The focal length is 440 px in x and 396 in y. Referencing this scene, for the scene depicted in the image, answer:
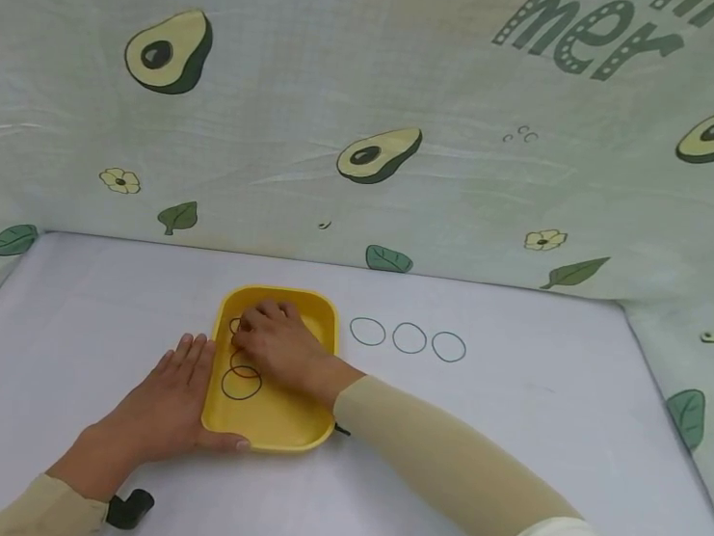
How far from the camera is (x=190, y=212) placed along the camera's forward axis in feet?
2.103

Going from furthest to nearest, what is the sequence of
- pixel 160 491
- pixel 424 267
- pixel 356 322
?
pixel 424 267 → pixel 356 322 → pixel 160 491

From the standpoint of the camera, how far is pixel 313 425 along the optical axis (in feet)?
1.857

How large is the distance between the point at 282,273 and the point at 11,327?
1.362 feet

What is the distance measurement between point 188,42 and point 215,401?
463mm

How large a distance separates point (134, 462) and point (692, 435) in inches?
26.52

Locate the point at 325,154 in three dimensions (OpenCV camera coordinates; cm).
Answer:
(-4.0, -15.7, 55.2)

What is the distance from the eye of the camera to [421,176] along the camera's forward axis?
1.945ft

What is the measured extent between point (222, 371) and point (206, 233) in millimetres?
254

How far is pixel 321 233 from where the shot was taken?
27.17 inches

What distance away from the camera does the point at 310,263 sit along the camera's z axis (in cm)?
76.2

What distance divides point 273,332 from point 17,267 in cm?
44.2

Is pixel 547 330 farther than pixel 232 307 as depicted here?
Yes

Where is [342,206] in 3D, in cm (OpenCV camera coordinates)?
(-2.2, -9.9, 64.4)

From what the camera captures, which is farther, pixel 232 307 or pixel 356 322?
pixel 356 322

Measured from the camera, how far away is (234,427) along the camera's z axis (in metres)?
0.526

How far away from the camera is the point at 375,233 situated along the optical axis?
27.18 inches

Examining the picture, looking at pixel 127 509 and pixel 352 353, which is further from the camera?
pixel 352 353

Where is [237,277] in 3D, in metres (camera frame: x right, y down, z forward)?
(-0.201, 0.017, 0.721)

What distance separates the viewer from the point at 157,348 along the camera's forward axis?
0.631 metres

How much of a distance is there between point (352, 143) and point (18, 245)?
1.760 ft

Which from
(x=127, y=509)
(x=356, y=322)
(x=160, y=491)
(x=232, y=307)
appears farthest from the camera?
(x=356, y=322)

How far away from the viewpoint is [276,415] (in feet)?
1.830
